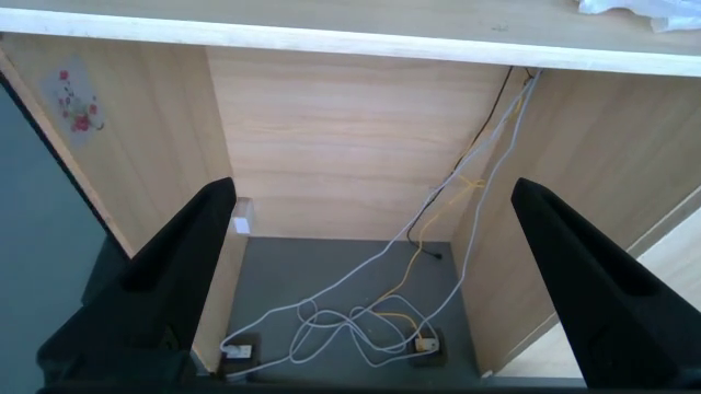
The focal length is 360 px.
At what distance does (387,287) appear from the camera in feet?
3.954

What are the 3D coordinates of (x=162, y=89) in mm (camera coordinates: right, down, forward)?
(-317, -192, 616)

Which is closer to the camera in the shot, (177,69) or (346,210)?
(177,69)

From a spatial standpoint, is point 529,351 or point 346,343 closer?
point 529,351

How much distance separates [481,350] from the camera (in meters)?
1.066

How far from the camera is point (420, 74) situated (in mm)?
853

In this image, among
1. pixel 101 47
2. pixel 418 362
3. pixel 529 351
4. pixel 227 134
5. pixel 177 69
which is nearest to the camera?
pixel 101 47

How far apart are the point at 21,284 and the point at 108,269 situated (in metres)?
0.219

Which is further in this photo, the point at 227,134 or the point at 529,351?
the point at 227,134

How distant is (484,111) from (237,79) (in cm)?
59.9

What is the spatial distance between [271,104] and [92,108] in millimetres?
490

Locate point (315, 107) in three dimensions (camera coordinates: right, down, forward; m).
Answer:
(-0.091, -0.237, 0.910)

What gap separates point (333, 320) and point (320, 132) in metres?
0.562

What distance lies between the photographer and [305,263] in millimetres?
1238

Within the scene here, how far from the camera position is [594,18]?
34.6cm

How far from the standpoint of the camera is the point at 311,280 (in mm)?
1200

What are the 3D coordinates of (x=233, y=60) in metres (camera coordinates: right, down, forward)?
(-0.263, -0.317, 0.817)

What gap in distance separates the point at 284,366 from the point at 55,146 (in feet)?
2.761

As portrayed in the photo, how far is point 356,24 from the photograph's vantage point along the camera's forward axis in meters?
0.294

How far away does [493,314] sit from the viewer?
1.003m

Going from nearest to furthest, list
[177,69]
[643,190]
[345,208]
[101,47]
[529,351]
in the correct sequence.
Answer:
[101,47] → [643,190] → [177,69] → [529,351] → [345,208]

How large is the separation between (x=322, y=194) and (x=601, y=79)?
741 millimetres

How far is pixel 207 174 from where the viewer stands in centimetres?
84.8
